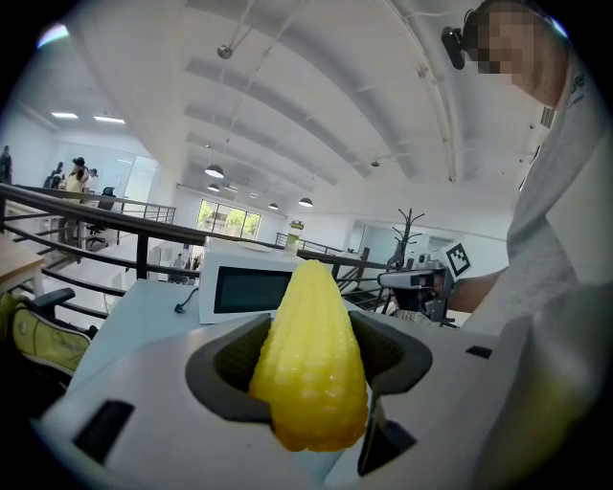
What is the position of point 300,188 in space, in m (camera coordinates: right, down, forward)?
(-0.315, -2.318, 5.837)

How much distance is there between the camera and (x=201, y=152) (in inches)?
158.47

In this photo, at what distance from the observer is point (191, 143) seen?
3365mm

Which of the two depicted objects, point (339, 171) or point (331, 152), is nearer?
point (331, 152)

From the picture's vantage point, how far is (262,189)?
6.319m

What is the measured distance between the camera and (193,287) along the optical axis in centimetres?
56.2

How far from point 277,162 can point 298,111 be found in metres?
2.282

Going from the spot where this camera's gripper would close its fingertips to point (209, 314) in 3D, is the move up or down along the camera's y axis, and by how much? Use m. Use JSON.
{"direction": "down", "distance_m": 0.176}

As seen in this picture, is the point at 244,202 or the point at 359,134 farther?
the point at 244,202

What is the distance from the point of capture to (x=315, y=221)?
605.2 cm

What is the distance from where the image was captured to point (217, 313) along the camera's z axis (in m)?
0.399

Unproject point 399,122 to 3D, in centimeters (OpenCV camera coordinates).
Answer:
(174.2, -229.8, 196.8)

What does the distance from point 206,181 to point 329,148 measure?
5.387 m

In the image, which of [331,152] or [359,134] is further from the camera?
[331,152]

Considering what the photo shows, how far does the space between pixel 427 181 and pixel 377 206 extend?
166.0cm

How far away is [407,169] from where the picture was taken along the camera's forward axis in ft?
10.357

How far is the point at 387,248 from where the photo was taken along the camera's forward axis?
4.958 metres

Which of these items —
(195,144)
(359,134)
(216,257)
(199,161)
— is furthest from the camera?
(199,161)

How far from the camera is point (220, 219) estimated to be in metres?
6.072

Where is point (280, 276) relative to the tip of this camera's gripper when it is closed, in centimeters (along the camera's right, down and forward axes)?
(-11.1, 7.1, 41.7)

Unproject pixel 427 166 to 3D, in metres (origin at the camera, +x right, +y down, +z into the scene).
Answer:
(2.990, -1.928, 2.731)

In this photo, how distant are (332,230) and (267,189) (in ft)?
11.809

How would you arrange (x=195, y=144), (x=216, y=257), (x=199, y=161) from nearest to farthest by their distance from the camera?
1. (x=216, y=257)
2. (x=195, y=144)
3. (x=199, y=161)

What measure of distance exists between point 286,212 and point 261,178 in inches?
79.11

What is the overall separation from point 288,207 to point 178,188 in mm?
5169

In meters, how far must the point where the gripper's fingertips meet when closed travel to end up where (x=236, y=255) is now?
0.389

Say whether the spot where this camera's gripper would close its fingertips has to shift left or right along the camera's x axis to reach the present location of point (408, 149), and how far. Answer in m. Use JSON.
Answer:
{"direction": "right", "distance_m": 2.289}
